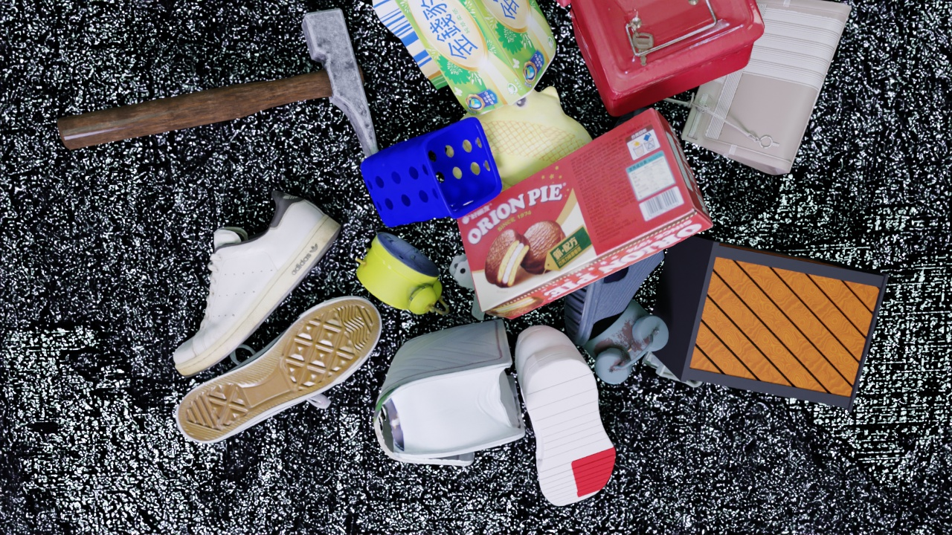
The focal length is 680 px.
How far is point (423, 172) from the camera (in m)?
0.666
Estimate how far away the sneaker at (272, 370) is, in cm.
76.8
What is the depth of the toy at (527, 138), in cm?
74.5
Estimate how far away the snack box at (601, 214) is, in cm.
67.7
